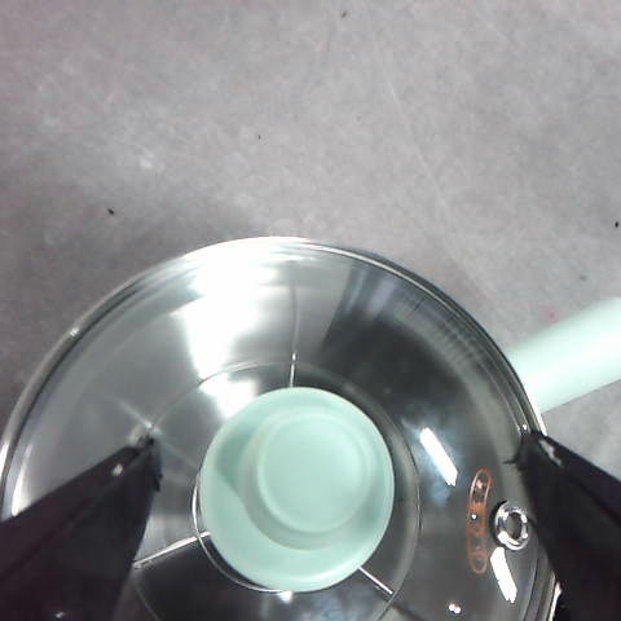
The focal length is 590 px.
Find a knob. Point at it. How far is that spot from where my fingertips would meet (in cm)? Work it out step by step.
Where the fingertips would meet: pixel (345, 452), depth ~ 12.3 cm
Knob: pixel (296, 485), depth ~ 12.8 cm
Ahead = object depth - fingertip depth = 12.8 - 12.3 = 0.5 cm
Right of the fingertips ~ -1.1 cm
Down from the fingertips ~ 0.8 cm
Straight-line distance = sqrt(ahead**2 + right**2 + down**2) = sqrt(0.5**2 + (-1.1)**2 + 0.8**2) = 1.4 cm
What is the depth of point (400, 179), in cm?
38.6
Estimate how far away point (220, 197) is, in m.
0.36
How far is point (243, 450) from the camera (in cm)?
14.2
